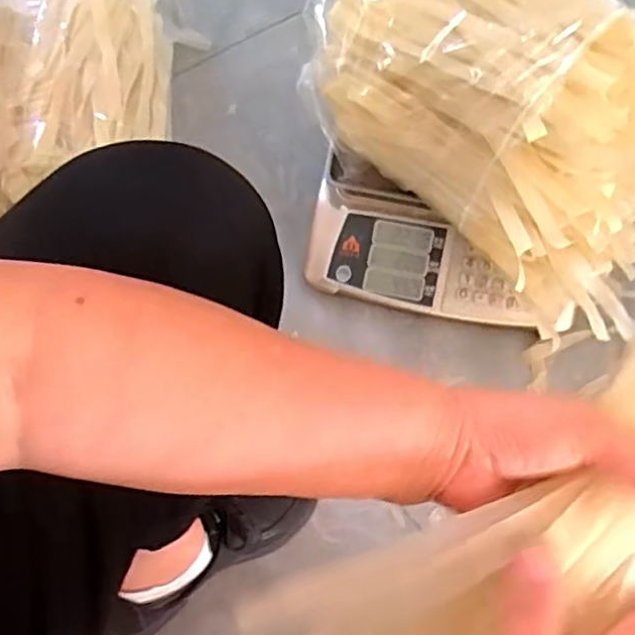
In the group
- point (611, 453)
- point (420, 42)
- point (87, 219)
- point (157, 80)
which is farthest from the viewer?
point (157, 80)

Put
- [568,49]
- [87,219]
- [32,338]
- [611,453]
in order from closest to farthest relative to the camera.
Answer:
[32,338] < [611,453] < [87,219] < [568,49]

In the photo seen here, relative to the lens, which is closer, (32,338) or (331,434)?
(32,338)

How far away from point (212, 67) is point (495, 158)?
1.825 feet

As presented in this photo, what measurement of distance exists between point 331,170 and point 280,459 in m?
0.569

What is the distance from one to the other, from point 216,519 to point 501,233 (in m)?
0.400

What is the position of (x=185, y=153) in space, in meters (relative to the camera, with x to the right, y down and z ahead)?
(-0.077, -0.096, 0.391)

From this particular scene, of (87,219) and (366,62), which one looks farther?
(366,62)

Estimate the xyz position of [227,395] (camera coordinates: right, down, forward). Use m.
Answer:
(-0.039, 0.033, 0.289)

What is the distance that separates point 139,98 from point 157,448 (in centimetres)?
57.9

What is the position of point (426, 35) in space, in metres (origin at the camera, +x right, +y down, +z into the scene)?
(0.107, -0.278, 0.662)

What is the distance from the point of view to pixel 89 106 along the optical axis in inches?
27.60

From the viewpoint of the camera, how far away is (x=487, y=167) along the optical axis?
26.51 inches

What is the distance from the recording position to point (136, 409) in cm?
28.2

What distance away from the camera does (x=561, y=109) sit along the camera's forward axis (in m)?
0.611

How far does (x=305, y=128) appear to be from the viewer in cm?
96.8

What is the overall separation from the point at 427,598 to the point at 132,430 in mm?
155

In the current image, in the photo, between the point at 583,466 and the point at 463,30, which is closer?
the point at 583,466

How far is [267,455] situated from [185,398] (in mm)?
47

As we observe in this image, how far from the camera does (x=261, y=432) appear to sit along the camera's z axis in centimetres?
29.9

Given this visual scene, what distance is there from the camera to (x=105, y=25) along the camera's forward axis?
0.781 meters

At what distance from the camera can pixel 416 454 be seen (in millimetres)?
325

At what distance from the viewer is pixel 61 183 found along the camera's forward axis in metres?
0.379
